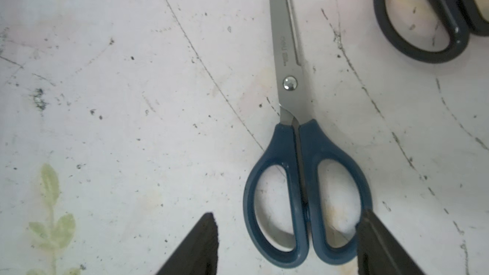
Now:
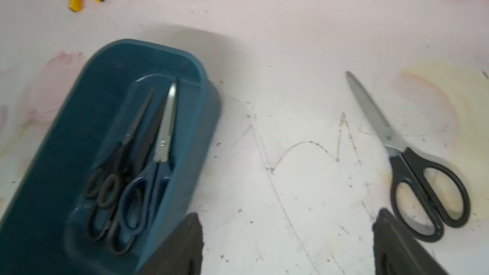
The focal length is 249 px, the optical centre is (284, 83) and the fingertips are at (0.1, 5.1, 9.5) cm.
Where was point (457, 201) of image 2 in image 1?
out of view
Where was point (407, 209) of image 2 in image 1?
[402, 14]
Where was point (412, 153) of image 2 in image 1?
out of view
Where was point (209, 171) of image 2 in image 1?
out of view
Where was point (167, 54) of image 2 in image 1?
out of view
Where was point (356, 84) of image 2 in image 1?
out of view
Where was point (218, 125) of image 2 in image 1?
out of view
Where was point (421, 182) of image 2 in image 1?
out of view
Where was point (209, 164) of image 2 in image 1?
out of view
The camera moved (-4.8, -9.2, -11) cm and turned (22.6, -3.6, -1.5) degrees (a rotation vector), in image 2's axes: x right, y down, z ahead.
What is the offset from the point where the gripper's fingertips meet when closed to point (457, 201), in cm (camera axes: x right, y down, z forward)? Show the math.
In image 1: out of view, so can't triangulate
Estimated depth ≈ 23.2 cm
Right of the camera ≈ 16.1 cm
Down from the camera ≈ 10.4 cm
From the fingertips = (right, down, depth) − fingertips = (16.1, 10.4, 23.2) − (0.1, 5.1, 9.5) = (16.0, 5.3, 13.7) cm
Would closing now pinch that exact spot? no
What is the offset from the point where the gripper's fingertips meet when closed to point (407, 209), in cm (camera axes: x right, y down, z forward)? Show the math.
In image 1: (402, 14)
Lens distortion: small, but non-square pixels can throw off triangulation
Estimated depth ≈ 23.8 cm
Right of the camera ≈ 11.7 cm
Down from the camera ≈ 11.3 cm
From the fingertips = (right, down, depth) − fingertips = (11.7, 11.3, 23.8) − (0.1, 5.1, 9.5) = (11.6, 6.2, 14.3) cm
Would closing now pinch that exact spot? no
